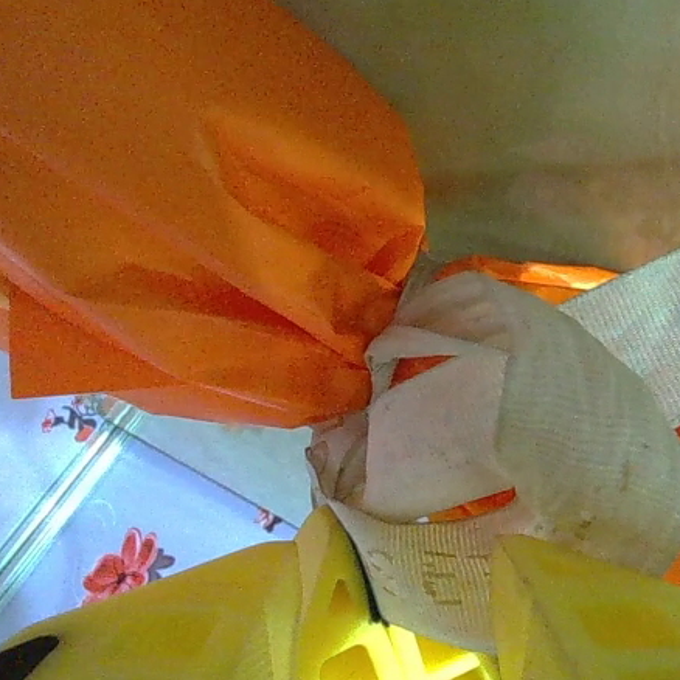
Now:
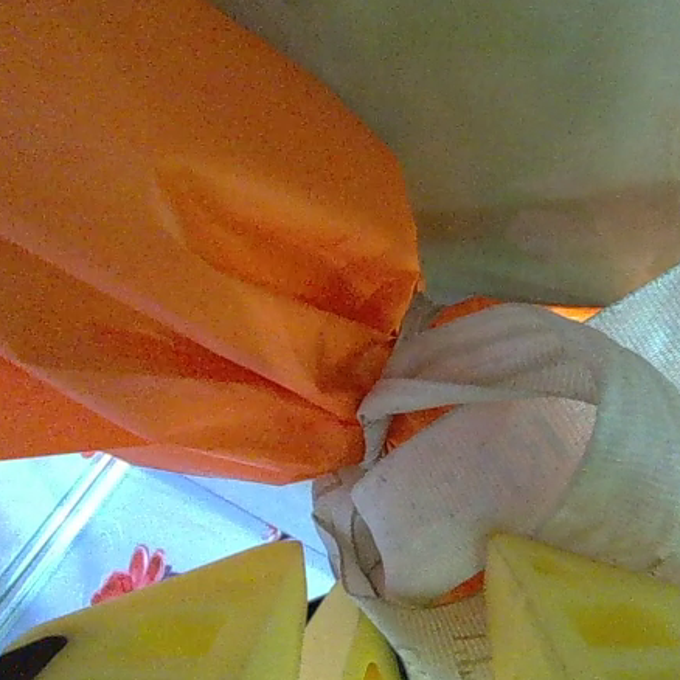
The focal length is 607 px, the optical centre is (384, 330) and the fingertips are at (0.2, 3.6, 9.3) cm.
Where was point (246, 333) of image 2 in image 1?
[270, 275]
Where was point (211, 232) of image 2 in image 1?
[245, 179]
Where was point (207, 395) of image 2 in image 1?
[231, 334]
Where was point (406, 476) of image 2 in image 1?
[407, 410]
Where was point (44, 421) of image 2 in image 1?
[75, 360]
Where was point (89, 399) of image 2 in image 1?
[124, 336]
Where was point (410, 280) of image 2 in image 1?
[416, 235]
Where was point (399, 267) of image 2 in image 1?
[407, 222]
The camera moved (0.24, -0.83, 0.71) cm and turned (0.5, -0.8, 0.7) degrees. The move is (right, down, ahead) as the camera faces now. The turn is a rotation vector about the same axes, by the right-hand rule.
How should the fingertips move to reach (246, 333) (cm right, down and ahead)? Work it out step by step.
In image 1: (270, 275)
Lens distortion: small
Corrected for the turn = (270, 275) rotated by (-0.5, 0.8, -0.7) degrees = (278, 282)
Parallax in y = 282 - 333 = -51 px
Pixels from centre = 282 - 330 = -48 px
Depth = (focal length × move down - pixels from centre × move ahead) / parallax = (607 × (-0.83) - (-48) × 0.71) / (-51) = (-503.81 - (-34.08)) / (-51) = -469.73 / (-51) = 9.2 cm
Right of the camera = (x - centre x) × depth / focal length = (246 - 384) × 9.2 / 607 = -2.1 cm
Down from the camera = (y - centre y) × depth / focal length = (333 - 330) × 9.2 / 607 = 0.0 cm
Offset = (right, down, depth) - fingertips = (-2.1, 0.0, 9.2) - (0.2, 3.6, 9.3) = (-2.3, -3.6, -0.1) cm
Between the fingers? no
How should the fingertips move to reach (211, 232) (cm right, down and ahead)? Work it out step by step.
In image 1: (245, 179)
Lens distortion: small
Corrected for the turn = (245, 179) rotated by (-0.5, 0.8, -0.7) degrees = (252, 187)
Parallax in y = 187 - 232 = -45 px
Pixels from centre = 187 - 330 = -143 px
Depth = (focal length × move down - pixels from centre × move ahead) / parallax = (607 × (-0.83) - (-143) × 0.71) / (-45) = (-503.81 - (-101.53)) / (-45) = -402.28 / (-45) = 8.9 cm
Right of the camera = (x - centre x) × depth / focal length = (211 - 384) × 8.9 / 607 = -2.5 cm
Down from the camera = (y - centre y) × depth / focal length = (232 - 330) × 8.9 / 607 = -1.4 cm
Offset = (right, down, depth) - fingertips = (-2.5, -1.4, 8.9) - (0.2, 3.6, 9.3) = (-2.7, -5.0, -0.4) cm
Between the fingers? no
